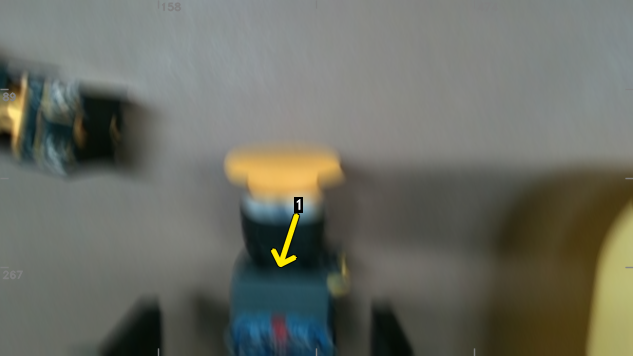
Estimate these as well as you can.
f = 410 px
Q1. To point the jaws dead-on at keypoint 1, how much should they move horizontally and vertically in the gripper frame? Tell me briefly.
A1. Approximately 0.2 inches right and 1.2 inches up.

